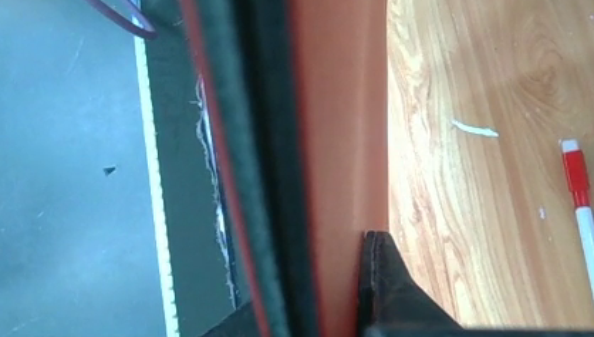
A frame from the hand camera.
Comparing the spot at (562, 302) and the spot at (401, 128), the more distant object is the spot at (401, 128).
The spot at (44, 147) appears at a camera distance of 60 cm.
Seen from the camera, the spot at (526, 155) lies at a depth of 37 cm.
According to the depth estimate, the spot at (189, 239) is 49 cm from the camera.
